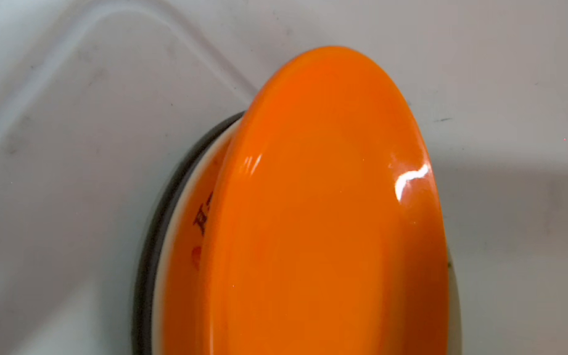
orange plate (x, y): <327, 276>
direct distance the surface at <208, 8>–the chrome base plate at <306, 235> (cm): no chrome base plate visible
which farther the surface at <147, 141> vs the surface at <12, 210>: surface at <147, 141>
